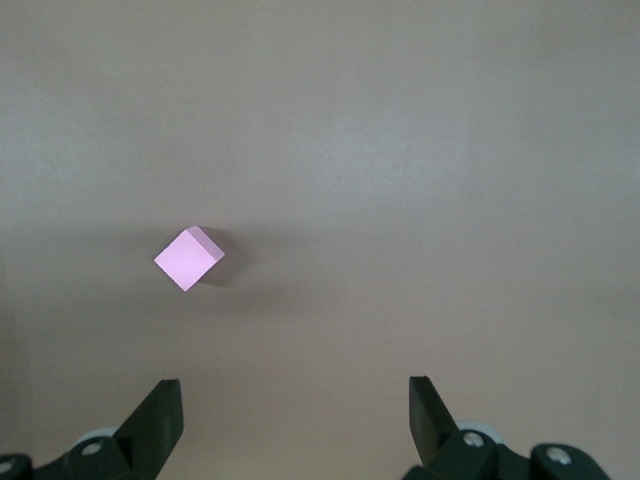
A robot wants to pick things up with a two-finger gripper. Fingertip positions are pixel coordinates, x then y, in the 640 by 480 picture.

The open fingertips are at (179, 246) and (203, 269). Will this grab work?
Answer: No

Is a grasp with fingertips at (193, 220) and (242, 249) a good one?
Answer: No

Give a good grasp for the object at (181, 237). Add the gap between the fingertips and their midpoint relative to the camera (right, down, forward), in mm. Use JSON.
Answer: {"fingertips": [[170, 237], [215, 274]], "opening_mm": 81, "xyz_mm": [-182, 20, 544]}

